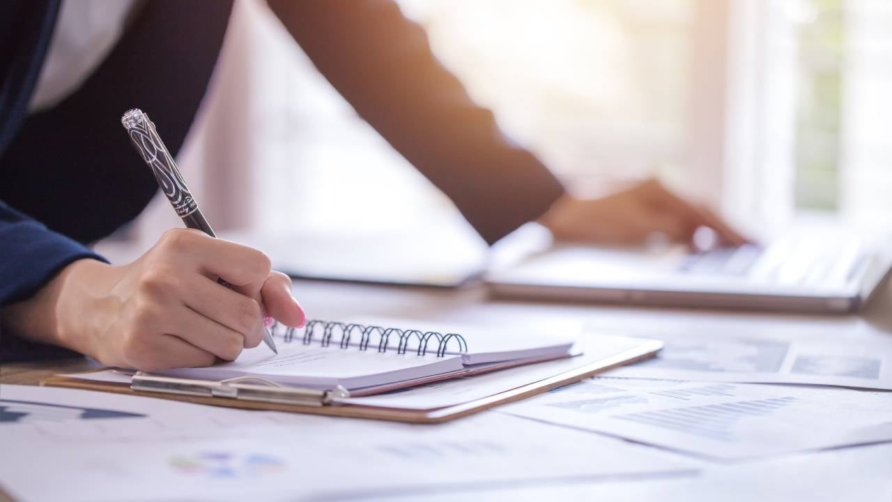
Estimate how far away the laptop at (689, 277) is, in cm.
120.7
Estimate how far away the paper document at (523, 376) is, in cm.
85.6
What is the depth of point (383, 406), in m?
0.855
